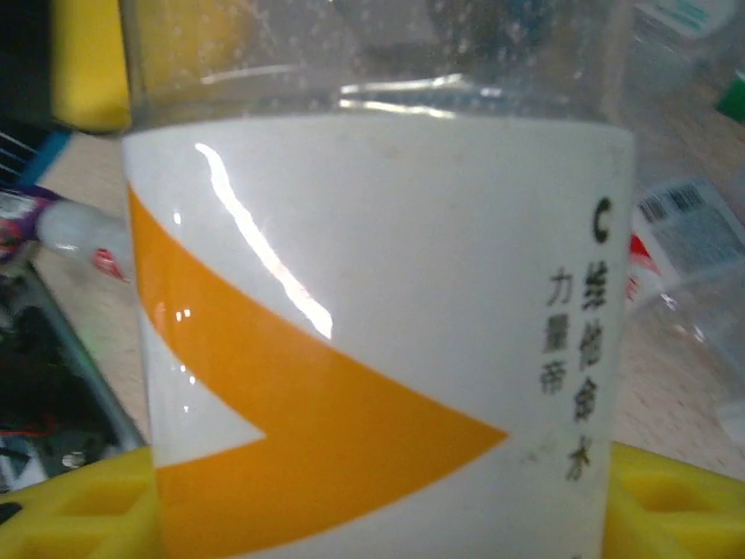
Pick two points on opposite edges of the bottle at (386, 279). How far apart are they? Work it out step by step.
Real size: about 5.6 cm
Opposite edges: (137, 279), (624, 279)
Size in the image = 624 - 137 = 487 px
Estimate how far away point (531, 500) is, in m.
0.049
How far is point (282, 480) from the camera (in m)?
0.047
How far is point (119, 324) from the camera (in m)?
0.421
